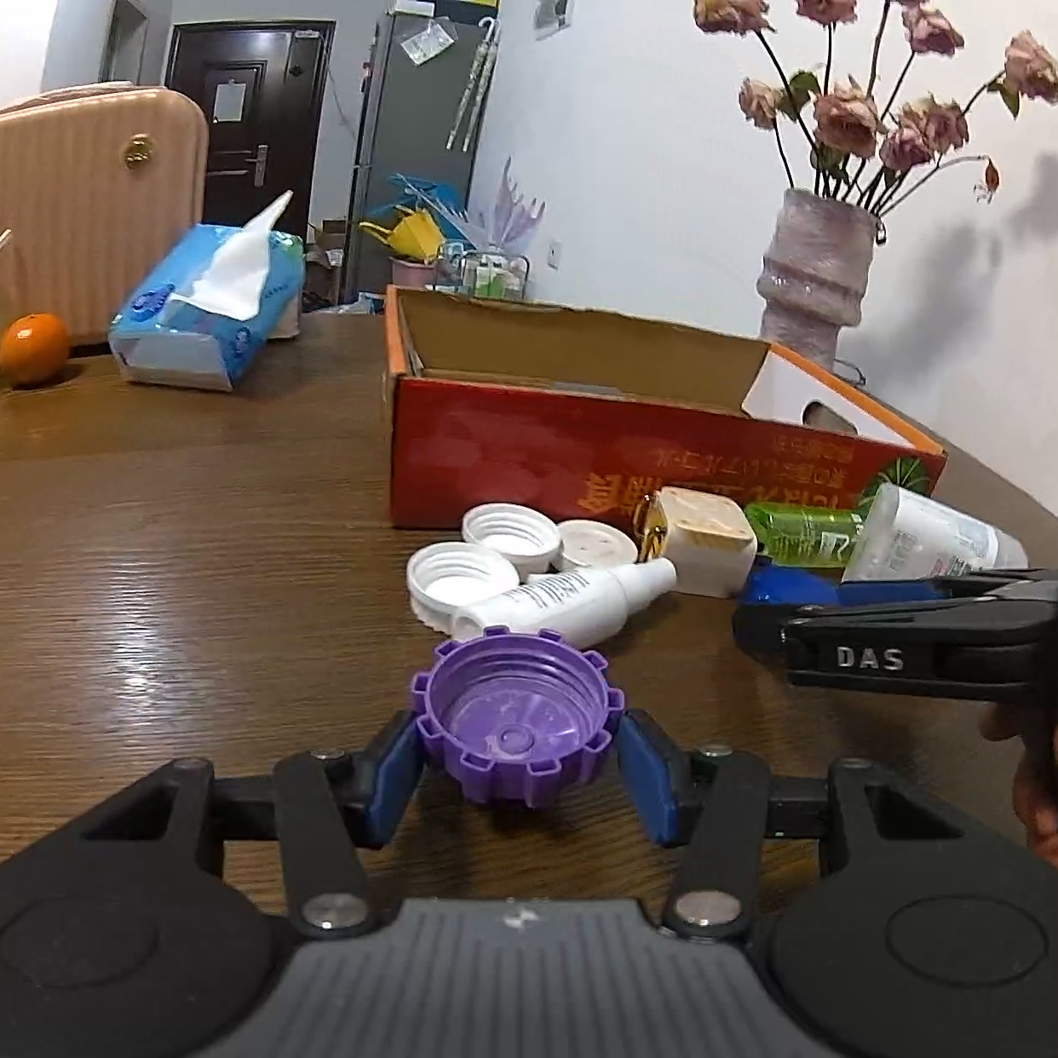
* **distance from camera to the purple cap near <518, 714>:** 0.160 m
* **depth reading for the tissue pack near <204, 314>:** 0.354 m
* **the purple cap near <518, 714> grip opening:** 0.047 m
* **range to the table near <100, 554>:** 0.232 m
